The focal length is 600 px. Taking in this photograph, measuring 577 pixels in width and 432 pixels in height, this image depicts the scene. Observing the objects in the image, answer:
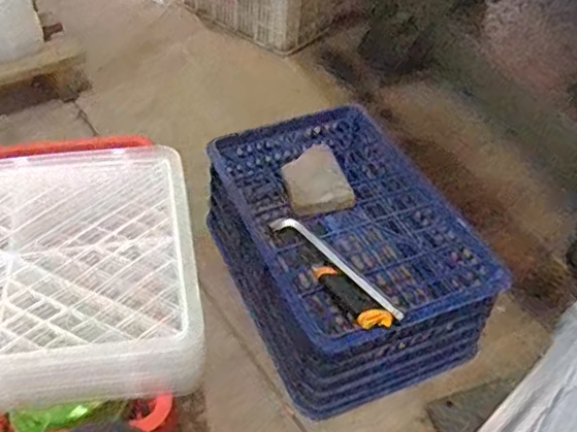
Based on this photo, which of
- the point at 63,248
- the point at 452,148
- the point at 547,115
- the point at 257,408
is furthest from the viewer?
the point at 452,148

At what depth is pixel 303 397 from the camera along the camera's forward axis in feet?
3.04

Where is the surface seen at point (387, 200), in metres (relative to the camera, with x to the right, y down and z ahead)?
(0.164, -0.027, 1.034)

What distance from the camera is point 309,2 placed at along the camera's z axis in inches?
59.64

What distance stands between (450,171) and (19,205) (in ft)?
3.18

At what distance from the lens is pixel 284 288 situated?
3.070 ft

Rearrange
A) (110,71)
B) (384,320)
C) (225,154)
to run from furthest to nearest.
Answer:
(110,71)
(225,154)
(384,320)

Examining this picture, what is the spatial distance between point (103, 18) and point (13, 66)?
46.4cm

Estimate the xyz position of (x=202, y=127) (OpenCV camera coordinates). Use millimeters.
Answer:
(-216, -223, 1481)

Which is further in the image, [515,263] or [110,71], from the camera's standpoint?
[110,71]

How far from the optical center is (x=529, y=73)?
1.30 metres

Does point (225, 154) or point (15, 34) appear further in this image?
point (15, 34)

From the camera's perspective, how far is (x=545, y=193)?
1224mm

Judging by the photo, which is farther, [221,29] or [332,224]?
[221,29]

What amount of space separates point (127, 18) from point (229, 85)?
0.41 m

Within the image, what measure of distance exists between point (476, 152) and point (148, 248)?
0.90 metres

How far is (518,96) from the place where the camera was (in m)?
1.31

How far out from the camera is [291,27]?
1563 mm

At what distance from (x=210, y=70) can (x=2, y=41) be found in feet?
1.73

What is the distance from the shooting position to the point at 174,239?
0.71 metres

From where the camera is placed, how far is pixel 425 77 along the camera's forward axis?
1457mm

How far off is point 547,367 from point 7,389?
19.45 inches

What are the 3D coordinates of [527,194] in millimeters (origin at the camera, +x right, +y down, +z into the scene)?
(474, -45, 1252)
